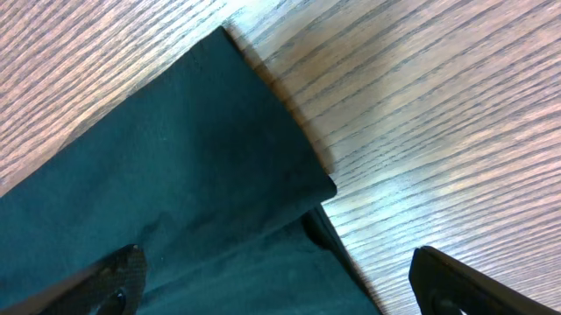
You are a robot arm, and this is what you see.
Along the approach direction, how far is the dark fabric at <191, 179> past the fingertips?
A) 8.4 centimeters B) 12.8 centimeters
A
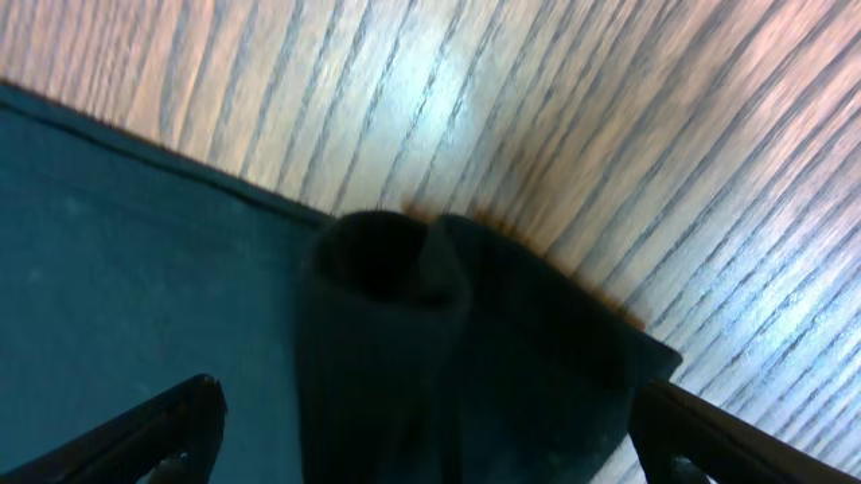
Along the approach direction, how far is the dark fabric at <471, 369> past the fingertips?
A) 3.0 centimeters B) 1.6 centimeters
A
